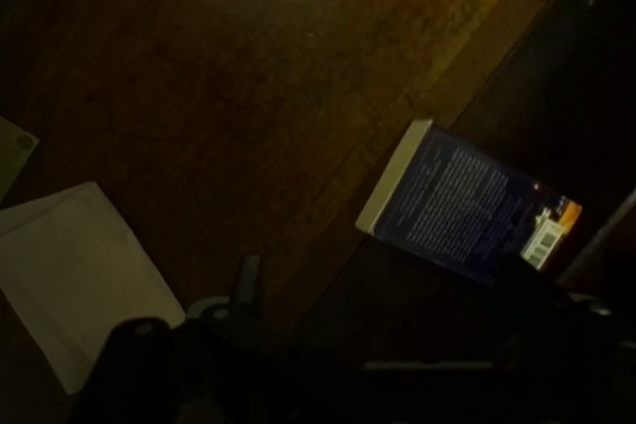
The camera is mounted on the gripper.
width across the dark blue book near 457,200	3.9 in
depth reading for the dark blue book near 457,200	14.1 in
